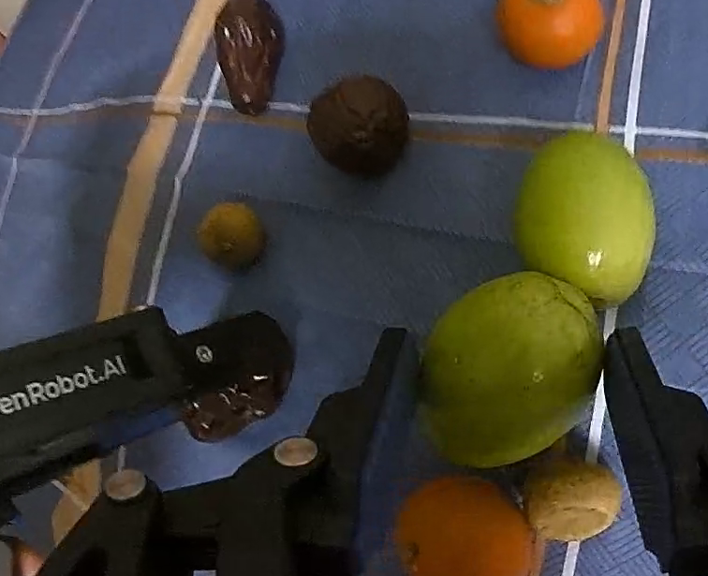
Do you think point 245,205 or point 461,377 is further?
point 245,205

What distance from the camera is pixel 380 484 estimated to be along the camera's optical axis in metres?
0.086

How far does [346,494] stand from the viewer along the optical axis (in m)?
0.078

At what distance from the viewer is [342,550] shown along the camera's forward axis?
0.070 m

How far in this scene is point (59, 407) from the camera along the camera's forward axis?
0.429 ft

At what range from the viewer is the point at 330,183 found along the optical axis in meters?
0.217

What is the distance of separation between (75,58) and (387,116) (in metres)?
0.324

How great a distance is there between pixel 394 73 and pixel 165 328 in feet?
0.422

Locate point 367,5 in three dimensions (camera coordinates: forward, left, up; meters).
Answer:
(0.229, -0.001, 0.121)

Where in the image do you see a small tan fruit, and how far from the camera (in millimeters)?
(570, 500), 132 millimeters

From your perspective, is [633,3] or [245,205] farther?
[245,205]

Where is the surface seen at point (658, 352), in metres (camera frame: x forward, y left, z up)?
(0.144, -0.083, -0.020)

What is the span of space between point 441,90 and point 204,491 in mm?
164

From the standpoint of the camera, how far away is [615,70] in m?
0.165

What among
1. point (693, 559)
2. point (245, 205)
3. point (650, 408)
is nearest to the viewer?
point (693, 559)

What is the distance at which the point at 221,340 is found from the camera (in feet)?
0.629

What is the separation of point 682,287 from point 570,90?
0.251ft

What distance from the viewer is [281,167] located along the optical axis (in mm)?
232
